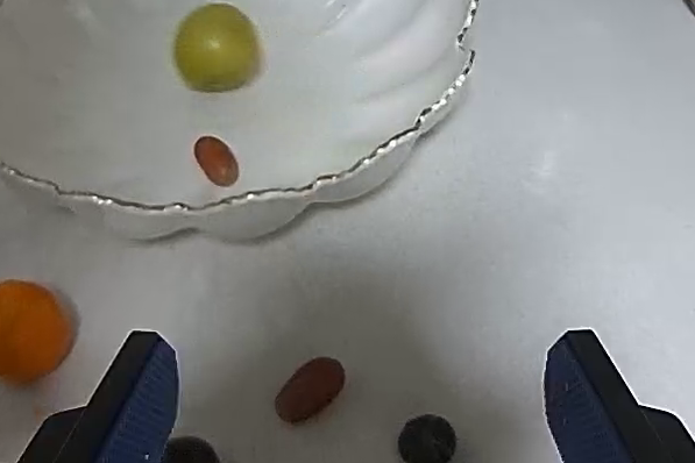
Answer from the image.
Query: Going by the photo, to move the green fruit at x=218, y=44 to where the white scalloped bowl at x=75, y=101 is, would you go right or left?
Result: left
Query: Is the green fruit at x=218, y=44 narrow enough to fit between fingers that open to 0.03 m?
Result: no
